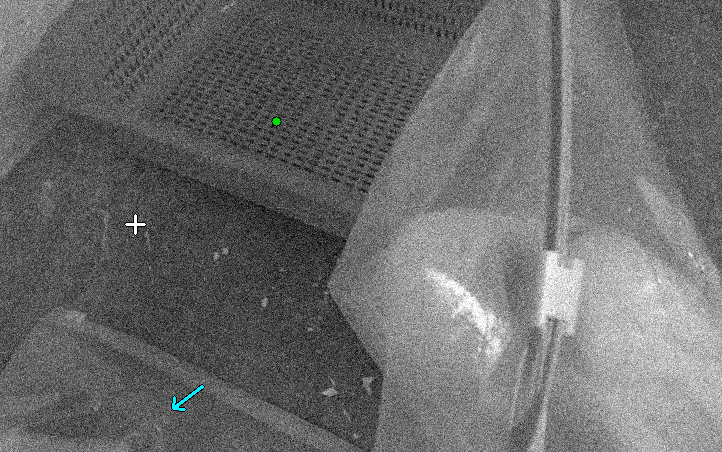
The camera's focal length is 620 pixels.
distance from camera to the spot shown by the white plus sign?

About 47.4 cm

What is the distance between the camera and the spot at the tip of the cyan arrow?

About 38.7 cm

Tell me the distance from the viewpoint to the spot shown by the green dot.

About 52.0 cm

